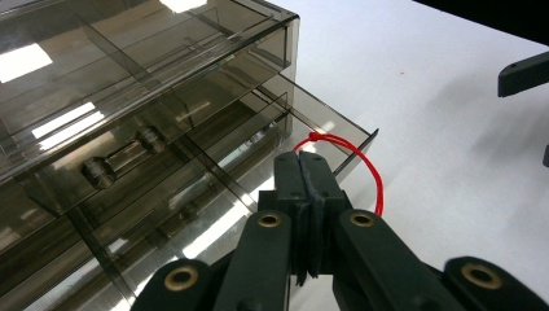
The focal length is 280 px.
Work out how far the bar handle at 122,158 is from the camera's viewpoint.
A: 0.204 m
B: 0.350 m
C: 0.120 m
Answer: C
How far off is pixel 237,228 from the bar handle at 122,158?
A: 0.097 m
B: 0.153 m
Answer: A
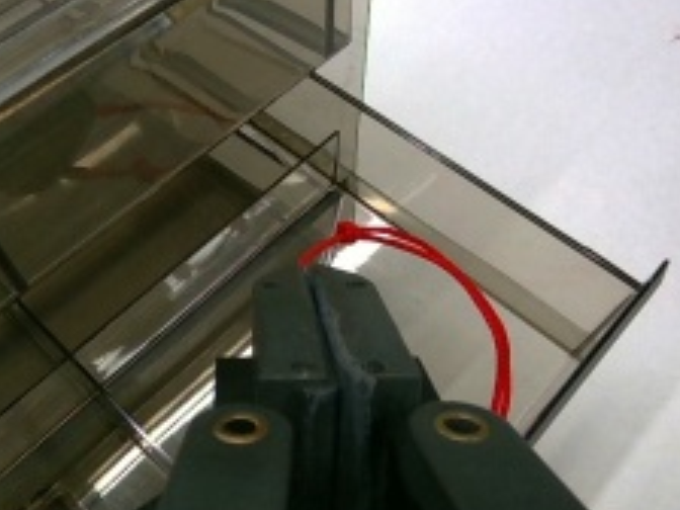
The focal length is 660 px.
Work out how far pixel 314,302 is from the camera's viewpoint.
A: 0.103 m
B: 0.174 m
C: 0.061 m
Answer: A
How far off is pixel 672,326 from pixel 314,302?
A: 0.122 m
B: 0.031 m
C: 0.241 m
D: 0.062 m
Answer: A
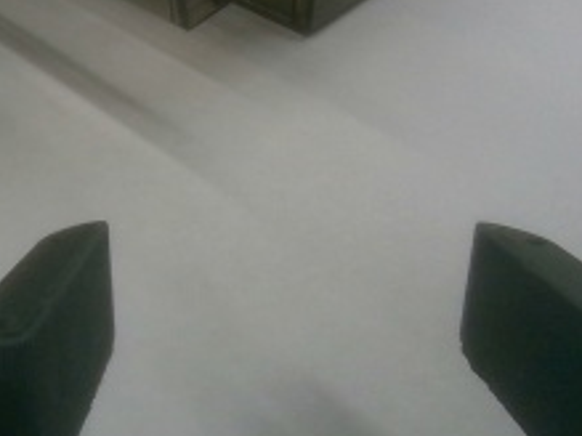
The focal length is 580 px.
Work out how far pixel 397,368 is from the camera's viewpoint.
A: 0.148 m
B: 0.244 m
C: 0.090 m
D: 0.054 m
Answer: A
How far off is pixel 107,344 from pixel 397,368?
A: 0.045 m
B: 0.081 m
C: 0.014 m
D: 0.025 m
Answer: B
